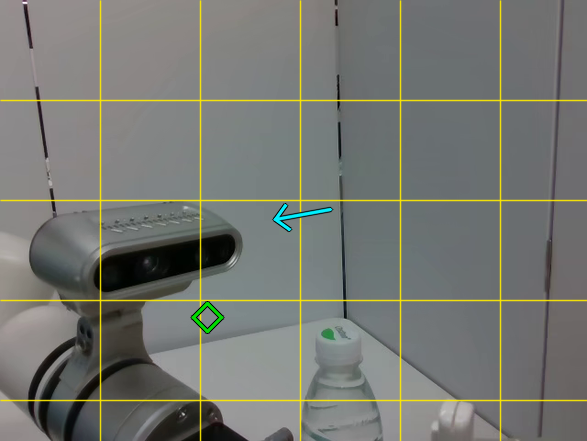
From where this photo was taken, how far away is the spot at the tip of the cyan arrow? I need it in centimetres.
~83.0 cm.

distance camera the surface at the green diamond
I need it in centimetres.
~82.7 cm.

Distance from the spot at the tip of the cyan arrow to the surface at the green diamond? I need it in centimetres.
~17.6 cm.

